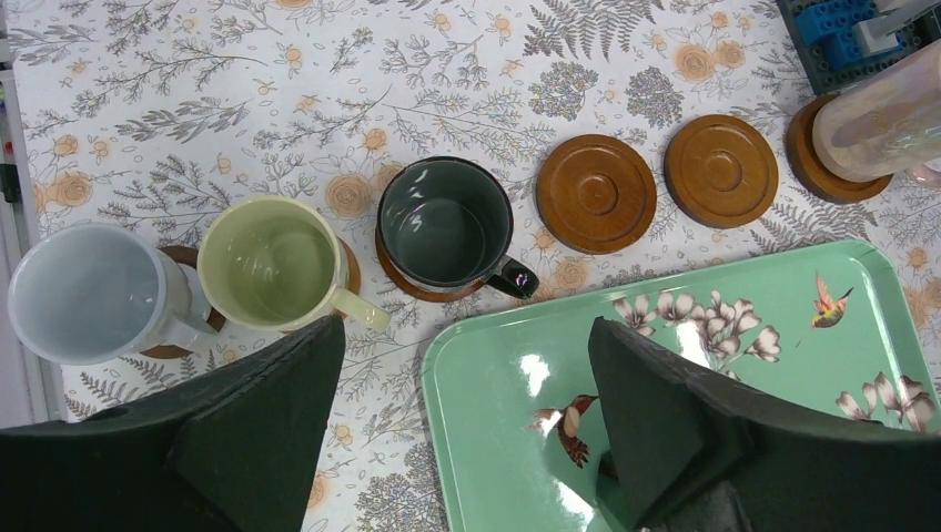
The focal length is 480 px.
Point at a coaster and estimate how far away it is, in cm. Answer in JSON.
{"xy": [596, 187], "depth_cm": 43.1}
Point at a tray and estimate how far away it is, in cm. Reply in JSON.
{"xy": [504, 368], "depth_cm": 40.0}
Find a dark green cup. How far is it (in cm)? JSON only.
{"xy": [445, 213], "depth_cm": 40.2}
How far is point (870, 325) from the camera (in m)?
0.44
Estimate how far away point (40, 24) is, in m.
0.40
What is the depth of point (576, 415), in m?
0.40
